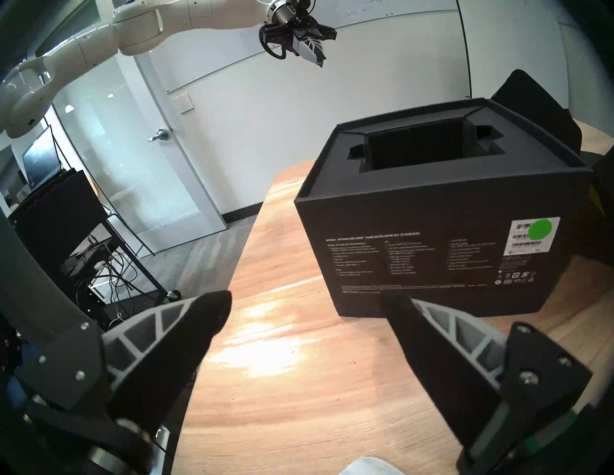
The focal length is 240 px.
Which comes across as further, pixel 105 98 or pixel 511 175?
pixel 105 98

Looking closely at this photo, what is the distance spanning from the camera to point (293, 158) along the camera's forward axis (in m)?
1.970

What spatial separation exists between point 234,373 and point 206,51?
2004 mm

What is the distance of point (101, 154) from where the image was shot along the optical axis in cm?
178.2

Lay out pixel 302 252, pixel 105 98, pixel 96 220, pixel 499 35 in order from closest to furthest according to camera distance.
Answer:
pixel 302 252
pixel 96 220
pixel 499 35
pixel 105 98

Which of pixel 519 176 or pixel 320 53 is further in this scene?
pixel 320 53

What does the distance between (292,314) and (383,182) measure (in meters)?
0.191

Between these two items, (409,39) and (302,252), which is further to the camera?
(409,39)

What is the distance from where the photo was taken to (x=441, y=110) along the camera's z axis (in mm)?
284

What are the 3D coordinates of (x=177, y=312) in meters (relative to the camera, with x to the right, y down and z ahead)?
(-0.046, 0.030, 0.081)

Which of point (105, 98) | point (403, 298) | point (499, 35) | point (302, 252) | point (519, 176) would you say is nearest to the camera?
point (403, 298)

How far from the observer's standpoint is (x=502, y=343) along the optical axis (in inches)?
2.29

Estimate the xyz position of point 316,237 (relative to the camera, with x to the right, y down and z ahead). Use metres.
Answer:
(0.010, 0.005, 0.190)

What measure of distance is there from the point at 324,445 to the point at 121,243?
5.008ft

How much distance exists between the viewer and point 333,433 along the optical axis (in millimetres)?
169

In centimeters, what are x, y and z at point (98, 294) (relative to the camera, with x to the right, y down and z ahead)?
(-197.3, 60.8, 193.0)

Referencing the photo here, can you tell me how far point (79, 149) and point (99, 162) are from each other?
0.242 meters

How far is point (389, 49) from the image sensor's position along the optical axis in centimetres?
151.1

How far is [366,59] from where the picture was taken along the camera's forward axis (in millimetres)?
1557

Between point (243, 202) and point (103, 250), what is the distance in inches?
50.04

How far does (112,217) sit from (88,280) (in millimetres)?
1468

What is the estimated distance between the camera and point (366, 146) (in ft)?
0.900

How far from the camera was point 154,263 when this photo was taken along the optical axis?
2.165m
